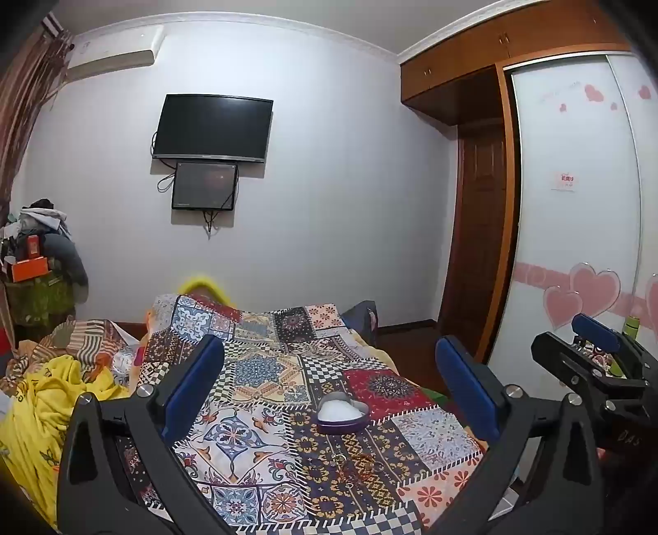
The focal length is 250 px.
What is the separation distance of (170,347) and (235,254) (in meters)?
1.022

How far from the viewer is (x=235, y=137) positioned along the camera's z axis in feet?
4.364

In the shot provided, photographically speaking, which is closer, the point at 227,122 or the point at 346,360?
the point at 346,360

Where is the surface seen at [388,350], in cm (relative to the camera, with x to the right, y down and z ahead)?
(46.4, 68.2, 191.0)

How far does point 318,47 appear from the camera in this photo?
142.2 centimetres

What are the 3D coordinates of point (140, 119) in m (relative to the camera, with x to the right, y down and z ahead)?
(-1.232, -0.945, 1.082)

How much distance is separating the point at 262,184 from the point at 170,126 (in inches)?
29.20

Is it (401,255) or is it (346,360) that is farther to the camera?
(401,255)

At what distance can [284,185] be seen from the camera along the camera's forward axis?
158.4 cm

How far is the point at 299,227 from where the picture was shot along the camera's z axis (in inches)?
66.16

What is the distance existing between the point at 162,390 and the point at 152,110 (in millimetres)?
1842

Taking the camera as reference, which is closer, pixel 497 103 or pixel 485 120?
pixel 497 103

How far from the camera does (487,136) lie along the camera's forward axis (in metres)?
1.678

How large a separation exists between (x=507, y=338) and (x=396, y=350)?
3.257 feet

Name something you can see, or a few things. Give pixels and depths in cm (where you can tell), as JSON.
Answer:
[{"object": "yellow cloth", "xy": [45, 399]}, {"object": "purple heart-shaped jewelry box", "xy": [341, 416], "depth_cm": 40.8}, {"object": "TV", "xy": [212, 127], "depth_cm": 125.6}, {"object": "patchwork bedspread", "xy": [263, 370], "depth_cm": 55.4}]

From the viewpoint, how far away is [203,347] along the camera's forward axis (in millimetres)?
95

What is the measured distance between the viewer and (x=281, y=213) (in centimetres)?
161.5

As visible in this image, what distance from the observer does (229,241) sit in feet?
4.973
